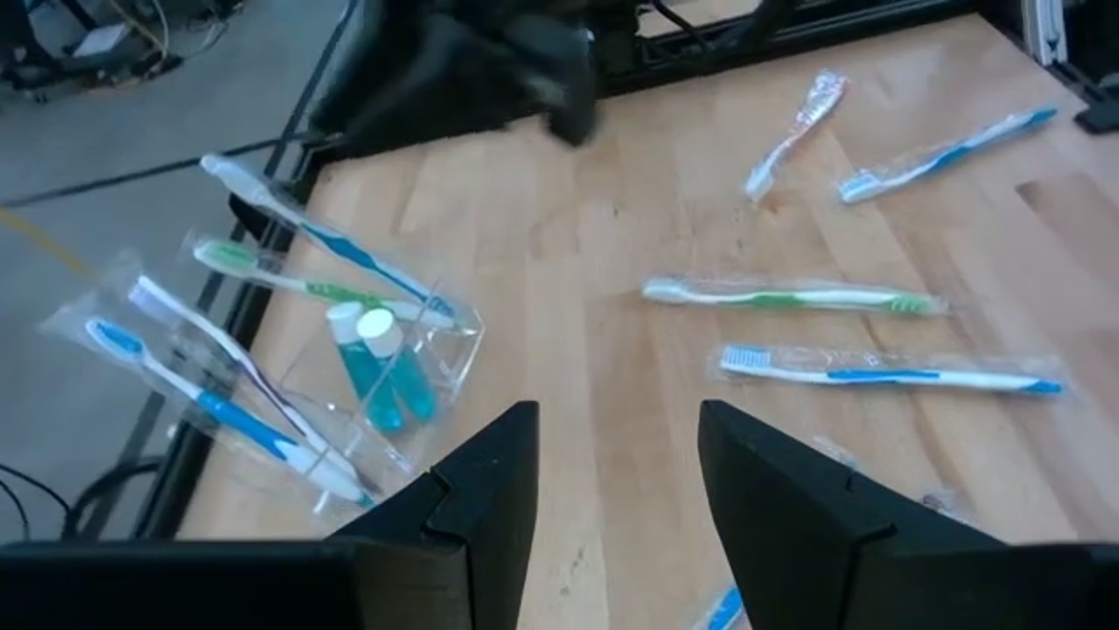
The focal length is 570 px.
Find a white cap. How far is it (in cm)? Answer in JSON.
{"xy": [378, 329], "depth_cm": 33.7}
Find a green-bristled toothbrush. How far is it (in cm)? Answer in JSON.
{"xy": [667, 289], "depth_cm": 42.5}
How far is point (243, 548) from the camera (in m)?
0.036
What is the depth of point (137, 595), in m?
0.036
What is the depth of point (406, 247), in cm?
52.9
